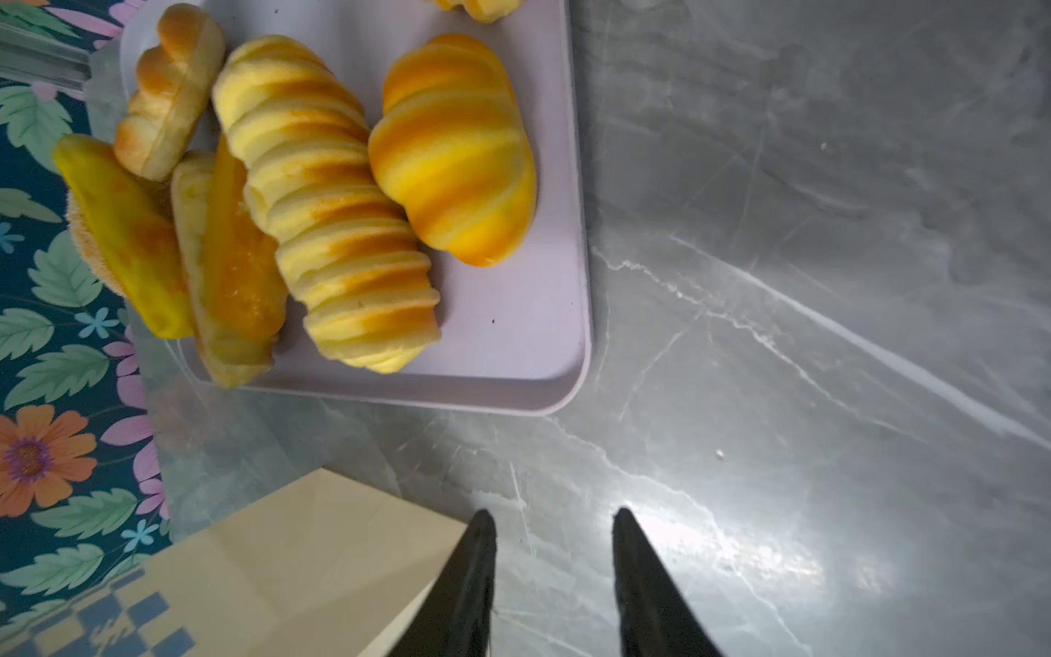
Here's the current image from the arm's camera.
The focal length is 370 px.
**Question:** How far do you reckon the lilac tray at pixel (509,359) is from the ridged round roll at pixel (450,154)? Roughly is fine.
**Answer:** 10cm.

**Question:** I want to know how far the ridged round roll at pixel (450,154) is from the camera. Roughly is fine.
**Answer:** 15cm.

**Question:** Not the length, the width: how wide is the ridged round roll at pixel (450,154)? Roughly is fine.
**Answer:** 7cm.

